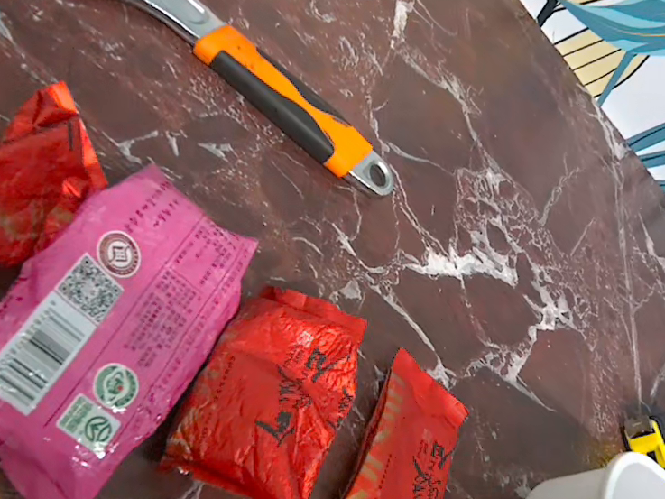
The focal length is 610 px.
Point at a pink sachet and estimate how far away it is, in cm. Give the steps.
Pixel: (78, 365)
Edge pixels: (3, 465), (193, 205)
Size in pixels = sqrt((193 - 3)**2 + (465 - 205)**2) = 322 px
Real size ~ 10.5 cm
Depth = focal length * real size / size in pixels = 610 * 10.5 / 322 = 19.9 cm
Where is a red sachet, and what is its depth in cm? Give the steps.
Pixel: (277, 383)
Edge pixels: (229, 490), (316, 298)
Size in pixels = sqrt((316 - 229)**2 + (490 - 298)**2) = 211 px
Real size ~ 8.1 cm
Depth = focal length * real size / size in pixels = 610 * 8.1 / 211 = 23.4 cm
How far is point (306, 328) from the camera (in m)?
0.248
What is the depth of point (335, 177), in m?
0.329
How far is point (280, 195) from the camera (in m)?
0.299
